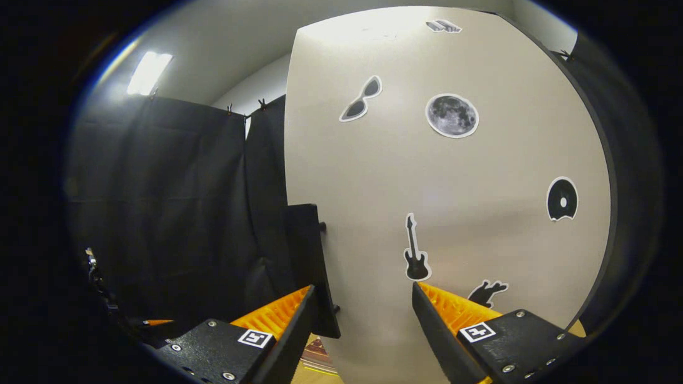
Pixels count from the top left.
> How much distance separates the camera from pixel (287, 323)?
about 8.8 centimeters
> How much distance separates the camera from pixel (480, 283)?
about 10.8 centimeters
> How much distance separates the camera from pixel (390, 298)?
about 14.2 centimeters
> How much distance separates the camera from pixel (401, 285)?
about 13.8 centimeters
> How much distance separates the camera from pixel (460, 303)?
about 8.7 centimeters
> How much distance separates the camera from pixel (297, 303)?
about 11.7 centimeters
